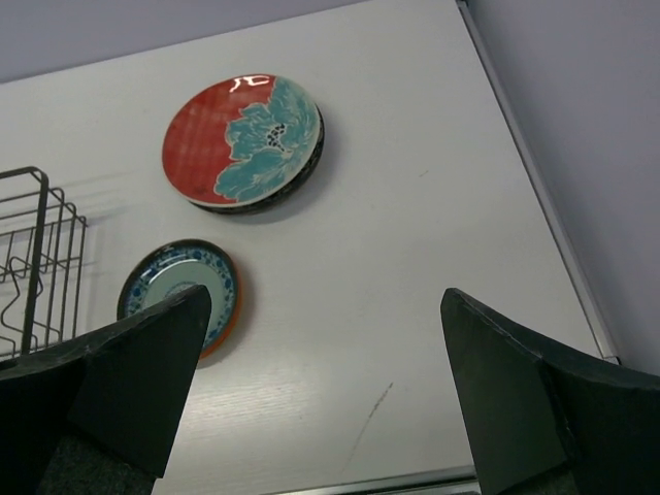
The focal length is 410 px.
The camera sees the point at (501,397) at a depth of 0.094 metres.
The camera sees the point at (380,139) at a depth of 0.552 metres.
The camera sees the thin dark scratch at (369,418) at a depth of 0.408 metres.
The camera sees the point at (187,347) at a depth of 0.130 metres.
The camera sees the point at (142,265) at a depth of 0.493 metres.
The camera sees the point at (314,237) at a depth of 0.503 metres.
